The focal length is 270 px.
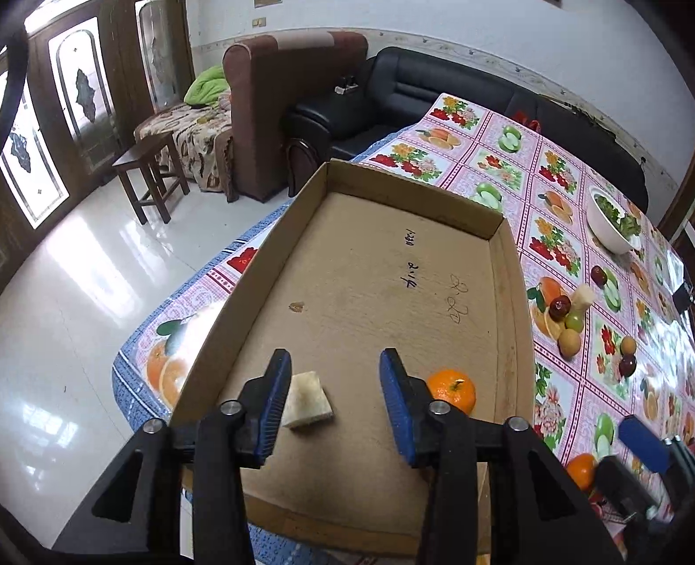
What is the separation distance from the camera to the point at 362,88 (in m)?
1.32

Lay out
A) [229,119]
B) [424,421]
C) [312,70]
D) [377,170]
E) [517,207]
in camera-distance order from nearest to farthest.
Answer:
[424,421] < [377,170] < [517,207] < [312,70] < [229,119]

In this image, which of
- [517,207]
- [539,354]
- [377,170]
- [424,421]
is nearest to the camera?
[424,421]

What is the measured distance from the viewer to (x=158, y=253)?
1244 millimetres

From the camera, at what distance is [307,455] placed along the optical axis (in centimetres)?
14.0

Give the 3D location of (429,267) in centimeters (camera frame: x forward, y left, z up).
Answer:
(24.1, -7.5, 1.4)

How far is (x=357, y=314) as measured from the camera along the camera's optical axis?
20.3cm

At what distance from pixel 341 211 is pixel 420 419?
0.23m

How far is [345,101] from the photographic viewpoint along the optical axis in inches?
47.35

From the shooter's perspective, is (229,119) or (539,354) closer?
(539,354)

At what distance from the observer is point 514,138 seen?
42.2 cm

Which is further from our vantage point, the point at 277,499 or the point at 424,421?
the point at 277,499

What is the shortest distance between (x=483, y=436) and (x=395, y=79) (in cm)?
168.6

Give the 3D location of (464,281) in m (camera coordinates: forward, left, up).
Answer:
(0.236, -0.108, 0.001)

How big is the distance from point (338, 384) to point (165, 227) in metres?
1.67

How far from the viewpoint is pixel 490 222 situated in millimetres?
263

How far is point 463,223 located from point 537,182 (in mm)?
280

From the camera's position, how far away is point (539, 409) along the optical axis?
171mm

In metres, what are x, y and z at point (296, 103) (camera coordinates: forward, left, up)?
(1.161, 0.251, 0.921)

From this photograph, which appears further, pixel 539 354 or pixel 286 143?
pixel 286 143

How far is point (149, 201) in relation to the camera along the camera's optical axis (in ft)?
4.21

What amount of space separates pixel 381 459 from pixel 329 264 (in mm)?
157

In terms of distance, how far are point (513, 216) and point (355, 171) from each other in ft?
0.75
